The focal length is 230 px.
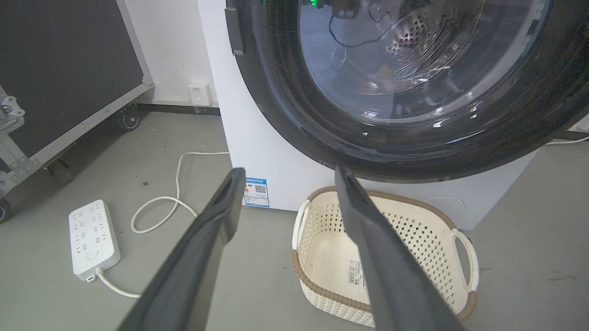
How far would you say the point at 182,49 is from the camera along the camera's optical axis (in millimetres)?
946

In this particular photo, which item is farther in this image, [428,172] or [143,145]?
[143,145]

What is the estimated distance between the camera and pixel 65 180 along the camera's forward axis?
0.754 m

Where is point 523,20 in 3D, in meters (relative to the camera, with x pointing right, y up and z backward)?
(0.299, 0.182, -0.269)

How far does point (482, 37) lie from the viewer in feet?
1.018

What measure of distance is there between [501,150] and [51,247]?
3.426 ft

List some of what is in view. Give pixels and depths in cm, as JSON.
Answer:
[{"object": "white washing machine", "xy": [271, 151], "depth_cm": 49.2}, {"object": "washing machine door", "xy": [414, 156], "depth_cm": 38.5}, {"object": "black wheeled case", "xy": [59, 69], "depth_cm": 64.6}]

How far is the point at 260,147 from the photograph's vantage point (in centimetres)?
49.0

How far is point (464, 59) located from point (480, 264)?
18.96 inches

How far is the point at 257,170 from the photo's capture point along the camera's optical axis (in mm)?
535

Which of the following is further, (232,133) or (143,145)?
(143,145)

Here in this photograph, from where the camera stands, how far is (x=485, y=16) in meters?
0.296

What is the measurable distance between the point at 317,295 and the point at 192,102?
1.028 m

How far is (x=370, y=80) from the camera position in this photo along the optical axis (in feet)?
1.275

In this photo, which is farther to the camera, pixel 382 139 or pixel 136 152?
pixel 136 152

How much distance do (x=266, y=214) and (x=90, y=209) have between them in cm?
52.1

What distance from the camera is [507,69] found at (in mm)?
301

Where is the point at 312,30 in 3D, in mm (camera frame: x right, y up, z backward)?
(30, 203, -346)
